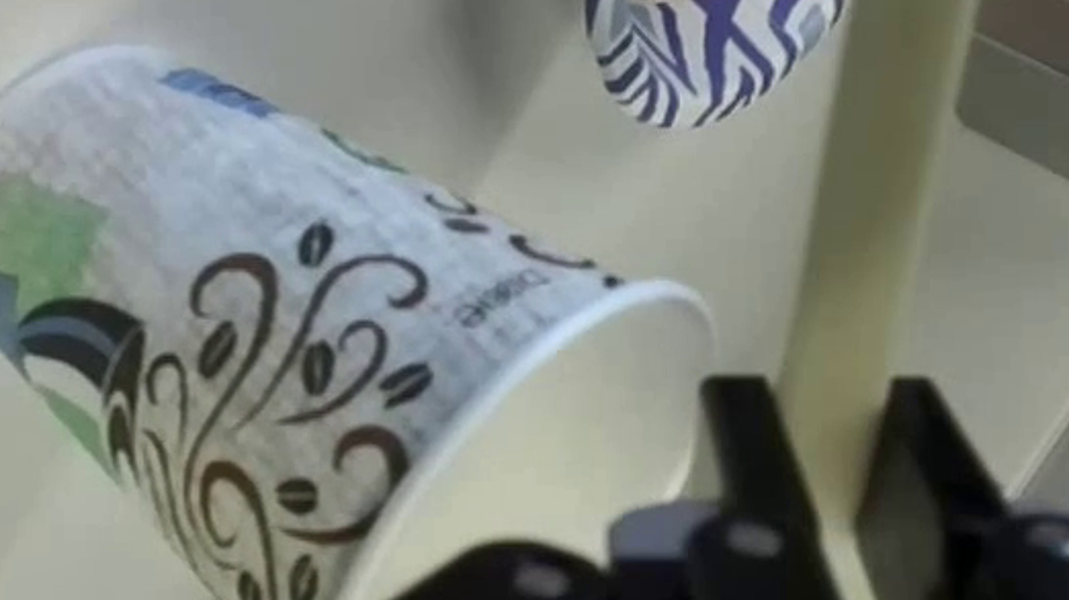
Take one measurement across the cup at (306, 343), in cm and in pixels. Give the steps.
Real size ≈ 7.0 cm
Opposite edges: (200, 581), (388, 162)
Apparent size = √((388 − 200)² + (581 − 162)²) = 459 px
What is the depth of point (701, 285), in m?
0.533
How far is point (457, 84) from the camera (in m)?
0.352
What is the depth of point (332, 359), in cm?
20.4
